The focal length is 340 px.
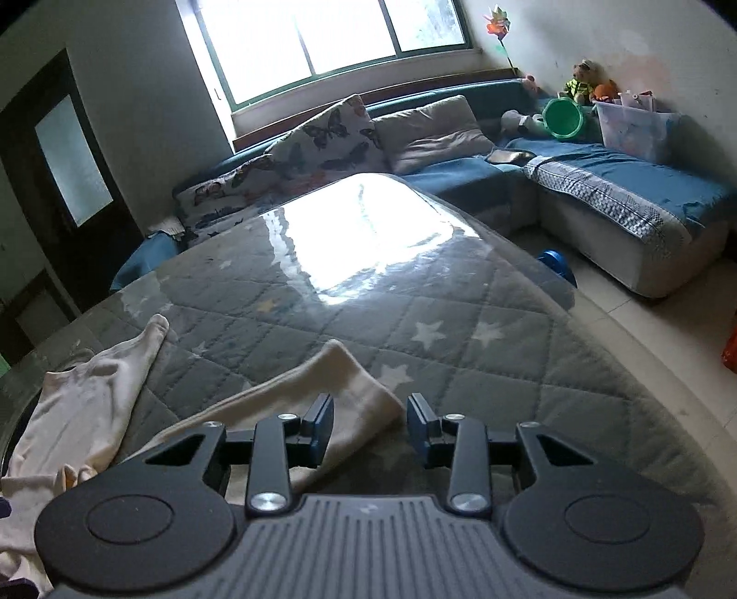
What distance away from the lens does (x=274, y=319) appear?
282 mm

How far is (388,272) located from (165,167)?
6.789 feet

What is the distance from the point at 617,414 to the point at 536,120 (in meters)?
2.023

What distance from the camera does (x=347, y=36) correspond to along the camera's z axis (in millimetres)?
1996

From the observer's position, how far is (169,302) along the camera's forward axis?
395mm

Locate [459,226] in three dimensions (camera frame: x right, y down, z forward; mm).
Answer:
(84, -92, 312)

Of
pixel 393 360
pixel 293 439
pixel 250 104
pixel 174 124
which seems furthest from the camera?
pixel 250 104

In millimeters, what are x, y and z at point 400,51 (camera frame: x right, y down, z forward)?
(236, -2177, 2122)

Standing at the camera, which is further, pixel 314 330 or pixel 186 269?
pixel 186 269

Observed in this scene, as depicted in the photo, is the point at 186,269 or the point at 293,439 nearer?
the point at 293,439

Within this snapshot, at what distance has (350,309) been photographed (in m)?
0.258

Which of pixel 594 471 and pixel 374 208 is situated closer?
pixel 594 471

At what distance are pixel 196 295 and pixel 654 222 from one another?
1229 mm

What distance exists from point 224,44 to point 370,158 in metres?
1.714

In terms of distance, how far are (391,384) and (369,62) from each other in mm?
2865

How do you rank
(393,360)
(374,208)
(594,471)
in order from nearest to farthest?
(594,471)
(393,360)
(374,208)

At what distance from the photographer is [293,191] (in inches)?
64.58

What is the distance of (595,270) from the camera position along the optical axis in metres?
1.180

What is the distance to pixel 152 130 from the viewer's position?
150.7 centimetres

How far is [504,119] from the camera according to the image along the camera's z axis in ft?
5.458

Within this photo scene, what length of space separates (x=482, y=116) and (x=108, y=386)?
2.193 m

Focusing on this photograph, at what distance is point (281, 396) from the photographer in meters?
0.186

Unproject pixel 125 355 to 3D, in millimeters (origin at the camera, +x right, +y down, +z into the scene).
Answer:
(-276, 37, 313)
